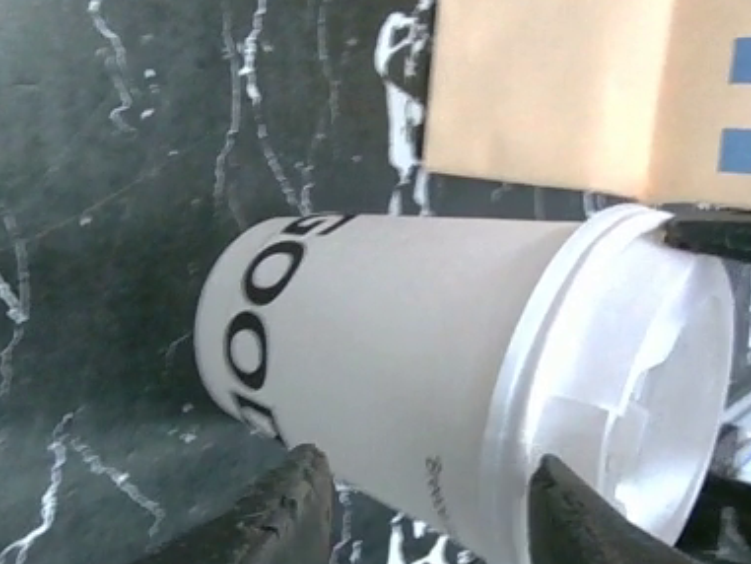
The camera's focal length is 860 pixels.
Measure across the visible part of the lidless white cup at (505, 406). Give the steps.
Real size ≈ 12.1 cm
Edges: (233, 415), (722, 399)
Size in the image = sqrt((722 - 233)^2 + (415 - 399)^2) = 489 px
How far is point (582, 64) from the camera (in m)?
0.255
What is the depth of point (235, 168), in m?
0.225
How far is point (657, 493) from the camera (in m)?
0.188
